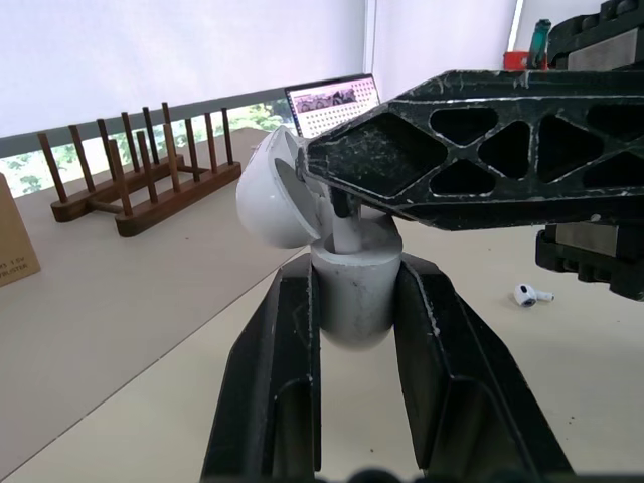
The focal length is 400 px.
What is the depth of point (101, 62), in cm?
66.0
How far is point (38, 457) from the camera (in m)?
0.18
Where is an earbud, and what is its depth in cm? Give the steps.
Location: (526, 296)
Edge pixels: (514, 295), (553, 295)
Apparent span = 553 - 514 = 39 px
Actual span ~ 3.0 cm
Distance from the camera = focal length * actual span / apparent span = 400 * 3.0 / 39 = 30.8 cm
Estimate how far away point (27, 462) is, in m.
0.18
